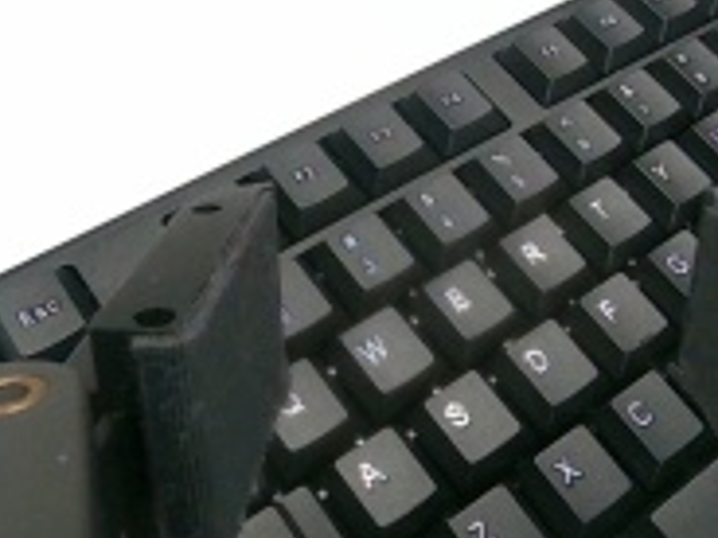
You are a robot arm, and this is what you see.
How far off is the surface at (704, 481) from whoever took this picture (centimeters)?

14.3 cm.

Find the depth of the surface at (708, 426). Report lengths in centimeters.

15.0 cm.

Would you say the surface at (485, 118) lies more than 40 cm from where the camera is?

No.

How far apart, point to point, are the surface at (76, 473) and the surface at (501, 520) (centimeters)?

8.6 cm.

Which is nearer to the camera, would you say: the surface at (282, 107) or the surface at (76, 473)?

The surface at (76, 473).

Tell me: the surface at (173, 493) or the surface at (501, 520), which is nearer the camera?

The surface at (173, 493).

